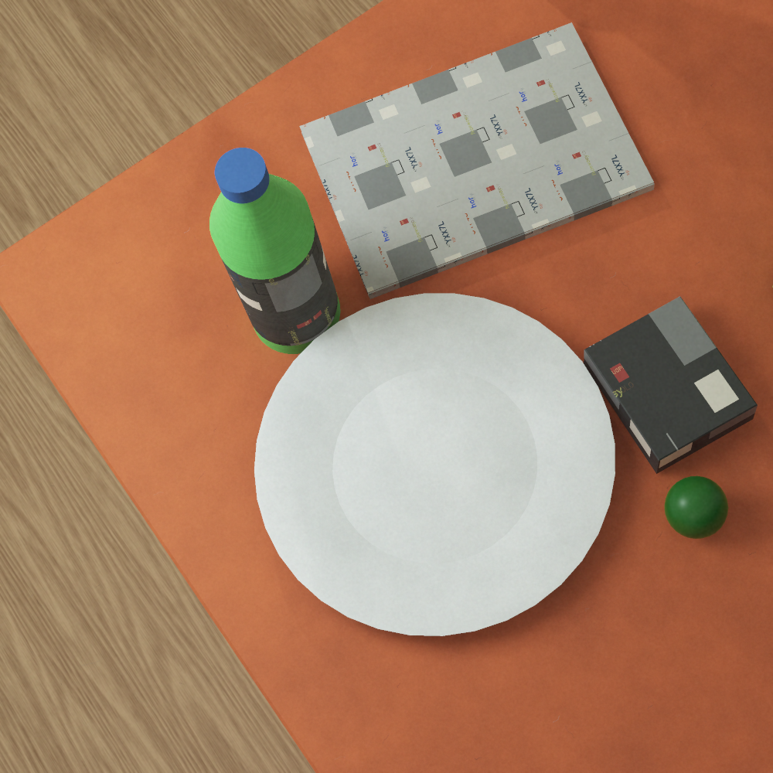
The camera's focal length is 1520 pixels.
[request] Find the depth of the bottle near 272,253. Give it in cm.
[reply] 92.2
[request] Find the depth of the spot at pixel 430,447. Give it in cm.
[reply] 101.6
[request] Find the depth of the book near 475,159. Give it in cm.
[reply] 108.7
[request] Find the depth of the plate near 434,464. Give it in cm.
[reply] 101.2
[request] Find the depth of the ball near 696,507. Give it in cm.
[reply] 94.6
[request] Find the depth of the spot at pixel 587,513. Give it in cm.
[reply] 97.6
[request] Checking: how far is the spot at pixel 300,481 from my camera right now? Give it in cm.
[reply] 101.0
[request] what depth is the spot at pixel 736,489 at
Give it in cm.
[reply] 98.7
